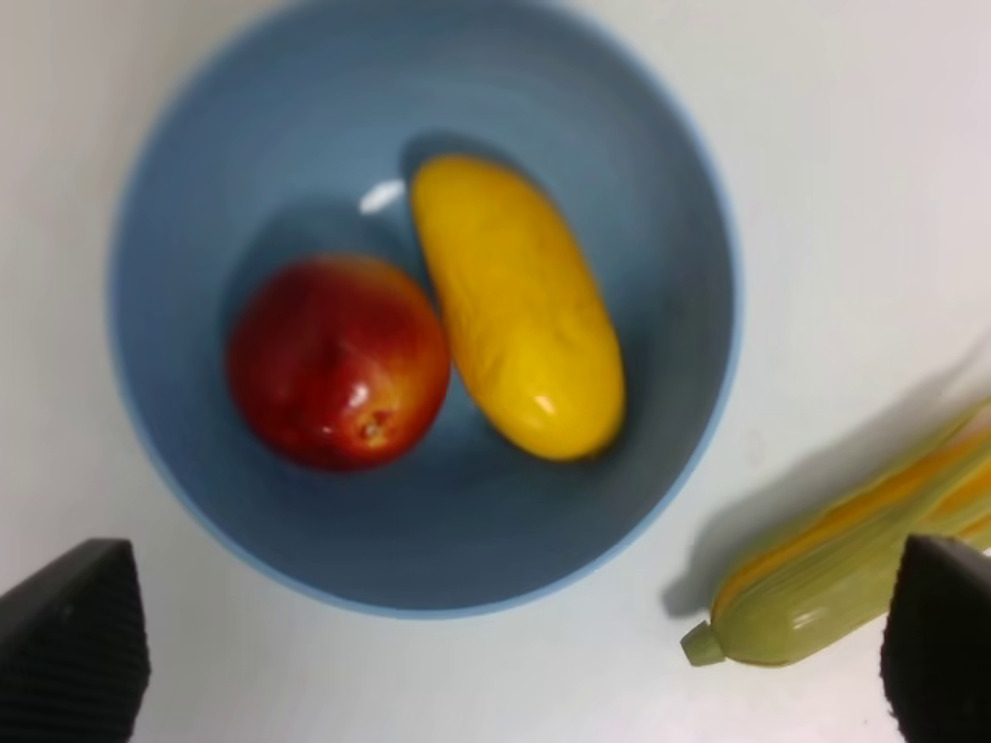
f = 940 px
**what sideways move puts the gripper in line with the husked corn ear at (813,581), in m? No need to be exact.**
Right by 0.12 metres

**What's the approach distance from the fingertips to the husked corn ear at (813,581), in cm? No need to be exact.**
20 centimetres

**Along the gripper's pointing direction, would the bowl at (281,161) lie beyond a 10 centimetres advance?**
Yes

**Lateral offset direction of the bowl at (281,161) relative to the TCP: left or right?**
Left

